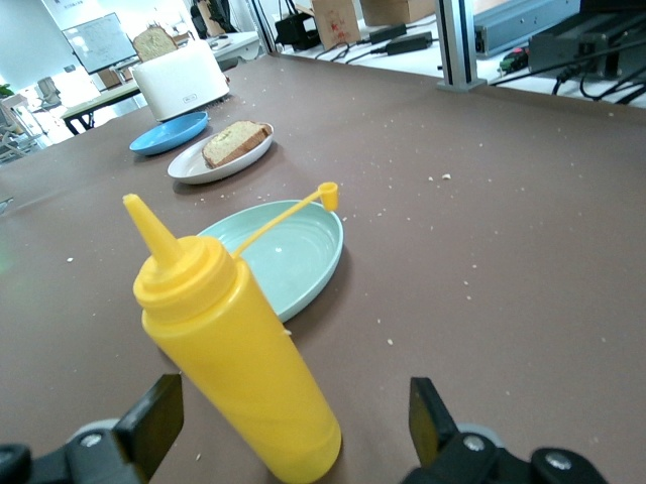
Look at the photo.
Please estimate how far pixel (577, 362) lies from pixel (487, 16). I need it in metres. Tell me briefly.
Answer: Pixel (577, 362) and pixel (487, 16) are 0.750 m apart.
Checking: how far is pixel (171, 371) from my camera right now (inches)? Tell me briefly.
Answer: In this image, the depth of pixel (171, 371) is roughly 12.7 in.
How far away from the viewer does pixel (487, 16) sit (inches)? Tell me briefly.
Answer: From the viewpoint of this photo, pixel (487, 16) is 29.5 in away.
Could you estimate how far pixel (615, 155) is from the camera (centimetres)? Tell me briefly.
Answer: The distance between the lens and pixel (615, 155) is 37.2 cm.
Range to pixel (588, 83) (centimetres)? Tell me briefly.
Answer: Pixel (588, 83) has a depth from the camera of 51.7 cm.
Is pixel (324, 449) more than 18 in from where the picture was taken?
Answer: no
